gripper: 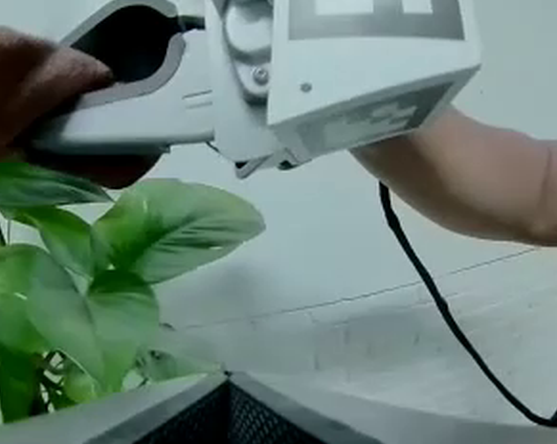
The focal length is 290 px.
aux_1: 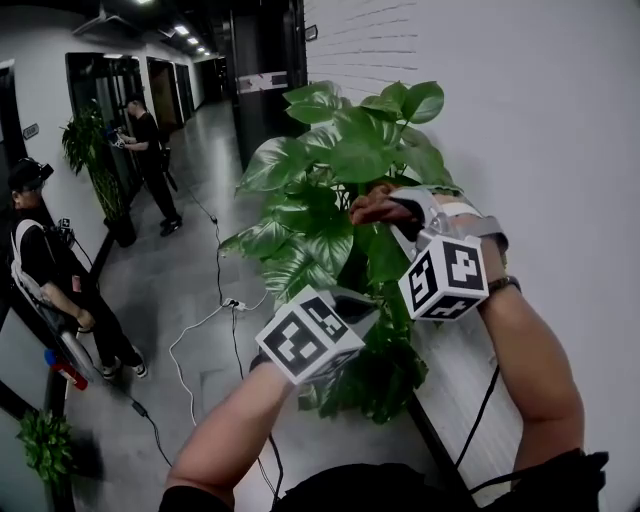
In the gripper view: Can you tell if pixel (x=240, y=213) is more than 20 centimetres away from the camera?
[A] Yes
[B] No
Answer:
A
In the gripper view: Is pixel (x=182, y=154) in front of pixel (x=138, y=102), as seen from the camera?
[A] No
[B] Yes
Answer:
A
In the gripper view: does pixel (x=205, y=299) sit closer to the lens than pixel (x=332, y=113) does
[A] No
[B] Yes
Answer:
A
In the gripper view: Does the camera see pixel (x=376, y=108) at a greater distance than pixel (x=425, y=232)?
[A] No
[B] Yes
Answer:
A
